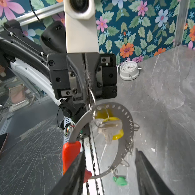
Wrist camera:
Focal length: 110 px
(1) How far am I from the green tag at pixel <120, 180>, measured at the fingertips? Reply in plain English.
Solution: Straight-line range from the fingertips to the green tag at pixel <120, 180>: 28.5 cm.
